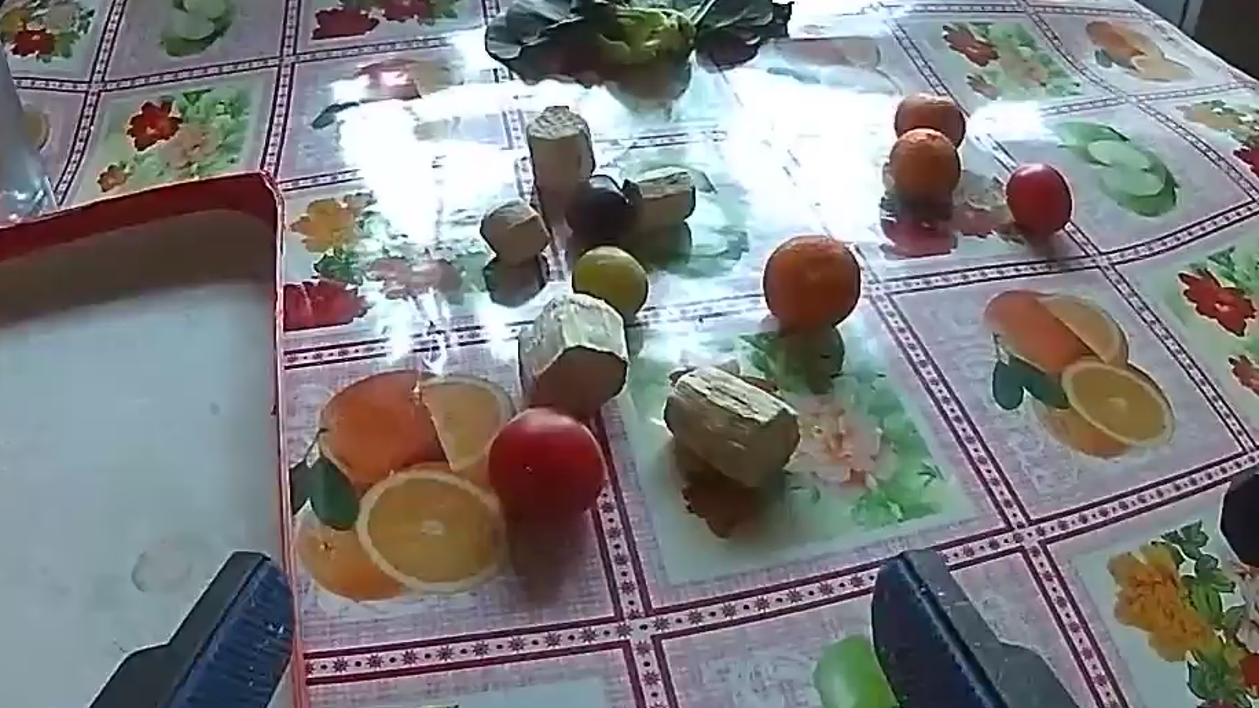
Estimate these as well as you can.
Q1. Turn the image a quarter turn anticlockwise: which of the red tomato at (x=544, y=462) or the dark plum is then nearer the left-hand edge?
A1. the dark plum

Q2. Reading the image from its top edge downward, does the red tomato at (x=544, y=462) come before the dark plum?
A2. no

